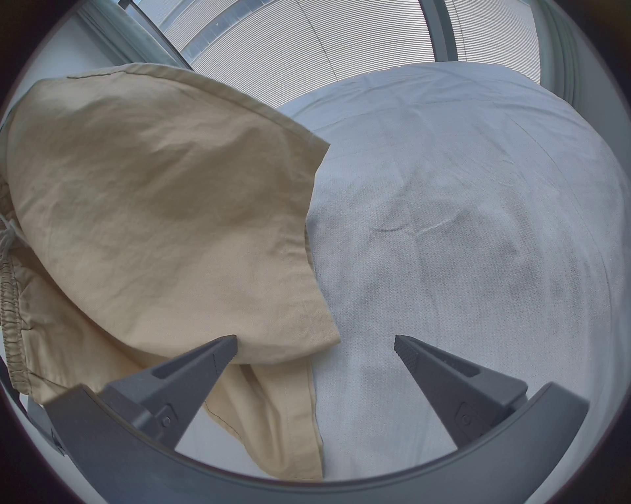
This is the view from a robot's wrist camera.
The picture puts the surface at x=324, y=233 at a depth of 18.7cm.
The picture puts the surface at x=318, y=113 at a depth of 40.0cm.
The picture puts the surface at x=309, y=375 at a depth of 12.4cm.
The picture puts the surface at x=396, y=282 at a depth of 13.1cm.
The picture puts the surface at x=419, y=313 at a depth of 11.3cm.
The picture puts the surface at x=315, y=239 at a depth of 18.9cm.
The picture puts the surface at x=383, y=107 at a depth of 28.2cm.
